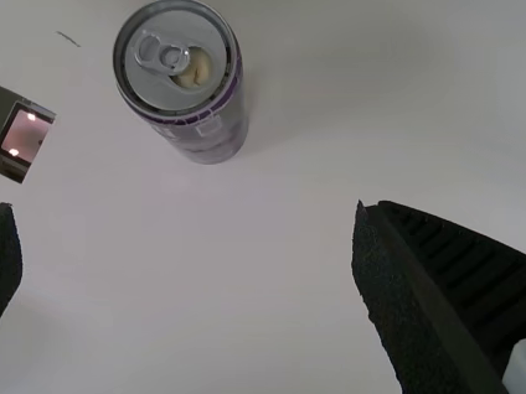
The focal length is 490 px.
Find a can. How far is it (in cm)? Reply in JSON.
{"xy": [178, 62], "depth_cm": 20.7}
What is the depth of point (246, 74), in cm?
36.1
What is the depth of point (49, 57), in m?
0.373
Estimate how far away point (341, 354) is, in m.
0.340
